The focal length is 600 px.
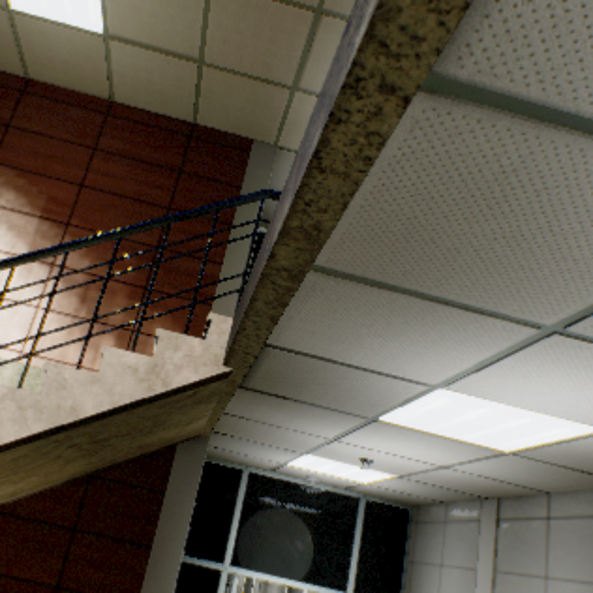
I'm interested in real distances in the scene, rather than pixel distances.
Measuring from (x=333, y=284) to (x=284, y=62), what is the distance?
4369mm

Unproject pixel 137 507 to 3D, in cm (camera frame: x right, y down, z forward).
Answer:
(-152, 202, 548)

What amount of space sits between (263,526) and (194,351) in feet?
16.2

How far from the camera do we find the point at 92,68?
259 inches

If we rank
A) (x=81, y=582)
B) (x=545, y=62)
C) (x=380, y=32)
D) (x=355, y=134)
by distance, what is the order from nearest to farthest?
(x=380, y=32) < (x=545, y=62) < (x=355, y=134) < (x=81, y=582)

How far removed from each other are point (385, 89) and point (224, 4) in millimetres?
4904

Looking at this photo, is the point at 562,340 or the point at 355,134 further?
the point at 562,340

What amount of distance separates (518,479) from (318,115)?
173 inches

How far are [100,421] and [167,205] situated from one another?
3.78 meters

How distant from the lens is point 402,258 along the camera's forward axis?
212cm

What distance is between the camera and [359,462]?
588 centimetres

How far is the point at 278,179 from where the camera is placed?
312 inches

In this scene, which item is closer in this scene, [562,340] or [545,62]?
[545,62]

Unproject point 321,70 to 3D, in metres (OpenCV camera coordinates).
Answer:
(0.22, -2.22, 6.15)

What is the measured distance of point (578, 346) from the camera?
2.53m

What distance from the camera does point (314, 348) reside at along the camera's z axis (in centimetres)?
311

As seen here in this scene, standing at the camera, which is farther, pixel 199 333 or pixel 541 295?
pixel 199 333

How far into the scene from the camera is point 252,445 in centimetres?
621

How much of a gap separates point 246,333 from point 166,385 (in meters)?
0.75

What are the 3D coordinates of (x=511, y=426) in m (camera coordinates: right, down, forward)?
(1.28, 0.80, 3.76)

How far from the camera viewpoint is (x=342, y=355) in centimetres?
314

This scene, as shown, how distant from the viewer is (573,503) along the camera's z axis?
16.9 ft

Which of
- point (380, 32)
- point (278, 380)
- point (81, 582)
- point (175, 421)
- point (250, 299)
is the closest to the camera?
point (380, 32)
